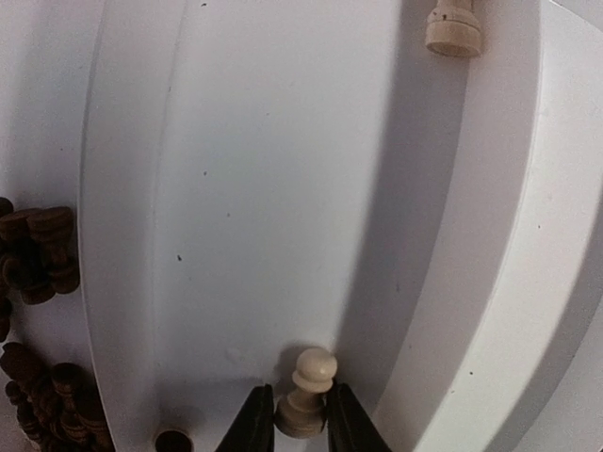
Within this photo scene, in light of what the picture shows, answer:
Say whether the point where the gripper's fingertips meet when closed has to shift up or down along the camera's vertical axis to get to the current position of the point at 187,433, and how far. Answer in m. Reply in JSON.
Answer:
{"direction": "down", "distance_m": 0.029}

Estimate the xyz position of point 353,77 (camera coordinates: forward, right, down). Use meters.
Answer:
(0.074, 0.015, -0.037)

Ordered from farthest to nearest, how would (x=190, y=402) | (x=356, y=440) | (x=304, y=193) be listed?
(x=190, y=402)
(x=304, y=193)
(x=356, y=440)

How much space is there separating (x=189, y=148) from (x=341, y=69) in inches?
1.74

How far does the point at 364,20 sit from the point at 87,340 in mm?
139

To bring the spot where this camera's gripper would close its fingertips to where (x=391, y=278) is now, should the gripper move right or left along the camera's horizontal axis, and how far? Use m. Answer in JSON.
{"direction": "right", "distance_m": 0.024}

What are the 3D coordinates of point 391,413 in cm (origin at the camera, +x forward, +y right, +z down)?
(9.6, 3.4, 6.5)

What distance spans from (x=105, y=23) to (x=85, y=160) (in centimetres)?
4.3

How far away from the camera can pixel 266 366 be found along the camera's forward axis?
0.312 ft

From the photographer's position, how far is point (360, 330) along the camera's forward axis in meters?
0.089

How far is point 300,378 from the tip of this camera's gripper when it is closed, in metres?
0.013

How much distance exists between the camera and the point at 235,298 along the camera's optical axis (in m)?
0.090

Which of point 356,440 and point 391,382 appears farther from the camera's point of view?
point 391,382

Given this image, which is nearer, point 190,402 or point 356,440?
point 356,440

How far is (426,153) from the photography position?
7.6cm

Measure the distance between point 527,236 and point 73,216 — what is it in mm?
140

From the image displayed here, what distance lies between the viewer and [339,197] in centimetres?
8.1

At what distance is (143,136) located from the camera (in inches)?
3.17

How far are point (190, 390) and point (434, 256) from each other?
91 millimetres

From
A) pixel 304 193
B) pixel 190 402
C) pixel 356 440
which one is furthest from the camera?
pixel 190 402

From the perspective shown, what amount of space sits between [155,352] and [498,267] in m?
0.113

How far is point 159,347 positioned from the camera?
9.7 centimetres

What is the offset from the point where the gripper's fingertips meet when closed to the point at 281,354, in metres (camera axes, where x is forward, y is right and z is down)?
(0.001, -0.006, -0.015)

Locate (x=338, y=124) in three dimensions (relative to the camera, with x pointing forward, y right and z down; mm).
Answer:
(77, 11, -25)

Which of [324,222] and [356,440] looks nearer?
[356,440]

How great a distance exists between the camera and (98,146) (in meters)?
0.082

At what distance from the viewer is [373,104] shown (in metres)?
0.075
